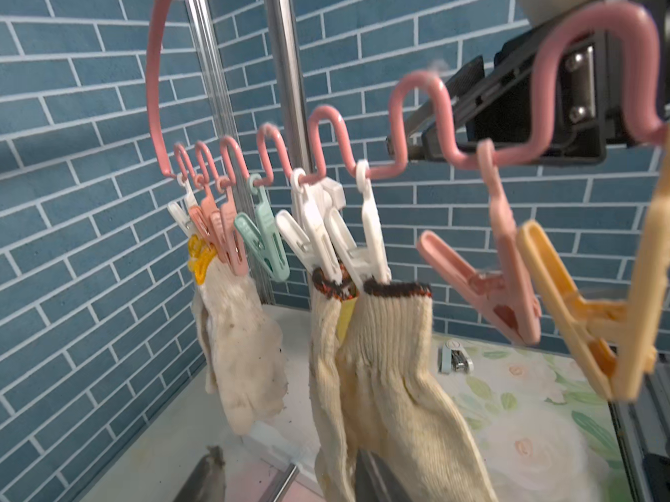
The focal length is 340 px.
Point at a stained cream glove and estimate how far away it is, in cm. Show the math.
Pixel: (244, 336)
Endpoints: (215, 258), (268, 418)
Size in the image = sqrt((268 - 215)^2 + (418 - 258)^2) = 169 px
Physical size ≈ 16.2 cm
Depth = focal length * physical size / size in the image = 340 * 16.2 / 169 = 32.6 cm
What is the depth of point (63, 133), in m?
0.504
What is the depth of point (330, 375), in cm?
20.3
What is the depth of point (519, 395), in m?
0.547
